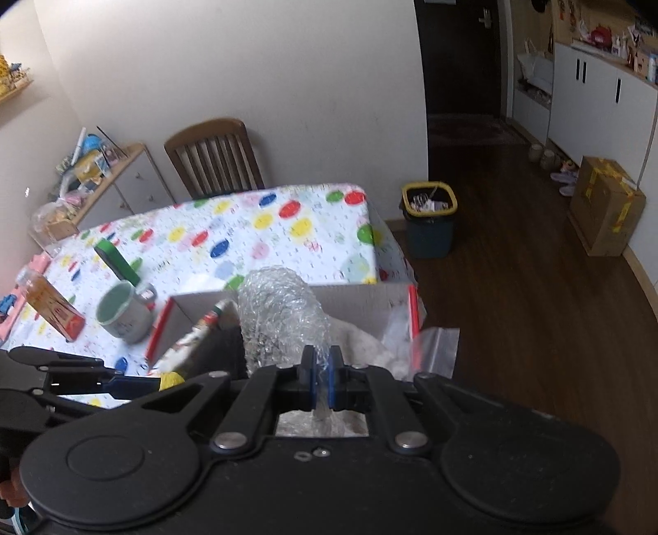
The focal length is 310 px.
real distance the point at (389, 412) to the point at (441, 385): 0.027 meters
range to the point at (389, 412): 0.074 meters
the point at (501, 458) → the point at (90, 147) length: 1.634 meters
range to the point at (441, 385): 0.091 meters
